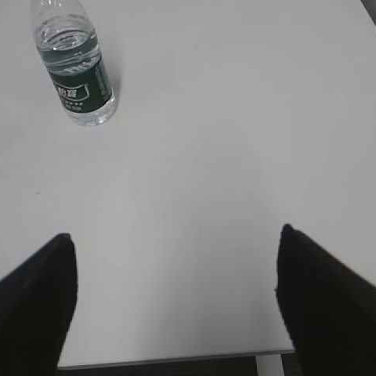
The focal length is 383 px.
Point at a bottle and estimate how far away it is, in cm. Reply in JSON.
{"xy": [75, 66], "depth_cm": 37.3}
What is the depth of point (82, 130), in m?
0.441
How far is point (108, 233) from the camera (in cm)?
36.2
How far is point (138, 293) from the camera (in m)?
0.329
